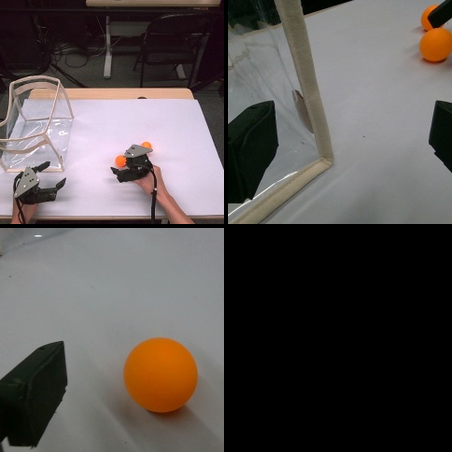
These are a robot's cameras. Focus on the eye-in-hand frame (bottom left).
Quick one: is the orange ball at (161,374) under 5 centimeters wide? True or false?

True

